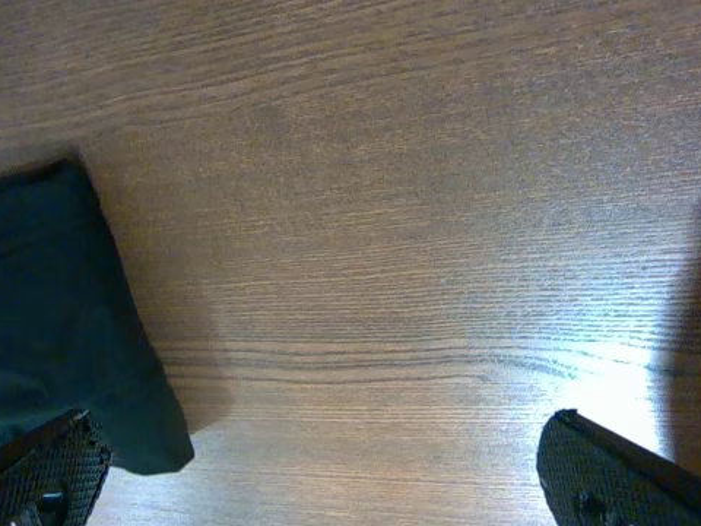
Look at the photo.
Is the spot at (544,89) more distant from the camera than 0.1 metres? yes
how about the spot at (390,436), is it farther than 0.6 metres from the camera no
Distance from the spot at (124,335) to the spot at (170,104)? 0.136 metres
